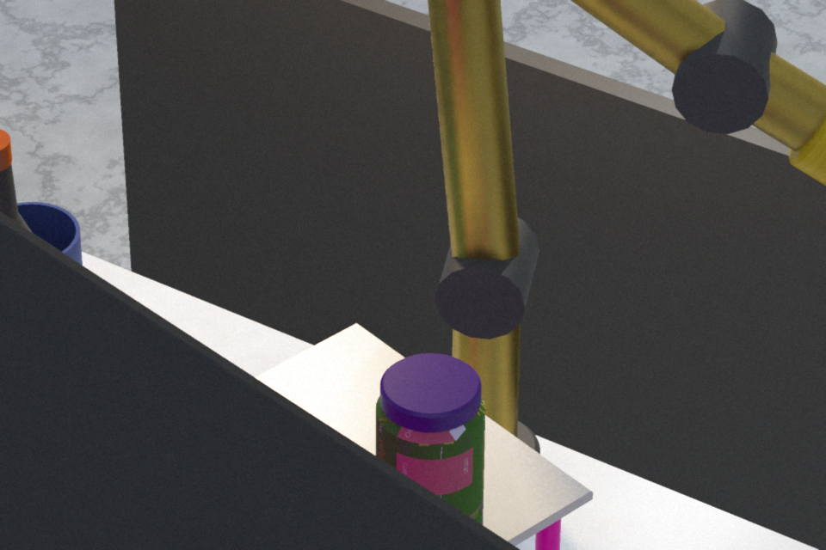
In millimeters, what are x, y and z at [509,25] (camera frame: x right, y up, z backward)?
(130, 337, -4282)

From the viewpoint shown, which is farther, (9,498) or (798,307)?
(798,307)

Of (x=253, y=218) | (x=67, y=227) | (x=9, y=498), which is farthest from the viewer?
(x=253, y=218)

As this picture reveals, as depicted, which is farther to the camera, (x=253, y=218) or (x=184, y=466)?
(x=253, y=218)

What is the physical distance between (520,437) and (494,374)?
0.304 ft

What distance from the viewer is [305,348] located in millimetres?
2454

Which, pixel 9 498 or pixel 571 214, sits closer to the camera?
pixel 9 498

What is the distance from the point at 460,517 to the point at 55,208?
84.6 cm

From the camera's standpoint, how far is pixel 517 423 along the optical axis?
2.291 metres

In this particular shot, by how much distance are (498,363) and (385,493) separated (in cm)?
55.6

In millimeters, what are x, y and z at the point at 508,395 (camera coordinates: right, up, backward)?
(68, -86, -2259)

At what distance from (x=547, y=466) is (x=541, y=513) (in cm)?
4.6

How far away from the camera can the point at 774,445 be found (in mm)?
2654

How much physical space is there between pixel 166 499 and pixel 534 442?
1.676ft

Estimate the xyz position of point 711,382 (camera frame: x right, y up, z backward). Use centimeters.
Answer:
(24.9, -9.0, -265.6)

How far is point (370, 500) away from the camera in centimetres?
169.9

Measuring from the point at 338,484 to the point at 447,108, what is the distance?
46.0 cm

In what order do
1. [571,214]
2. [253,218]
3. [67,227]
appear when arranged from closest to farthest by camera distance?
[67,227], [571,214], [253,218]

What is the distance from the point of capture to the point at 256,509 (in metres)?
1.788

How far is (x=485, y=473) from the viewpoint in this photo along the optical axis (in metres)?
2.037

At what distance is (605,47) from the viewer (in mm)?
4239

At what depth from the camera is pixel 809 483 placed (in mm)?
2655

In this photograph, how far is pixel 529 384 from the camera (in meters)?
2.778
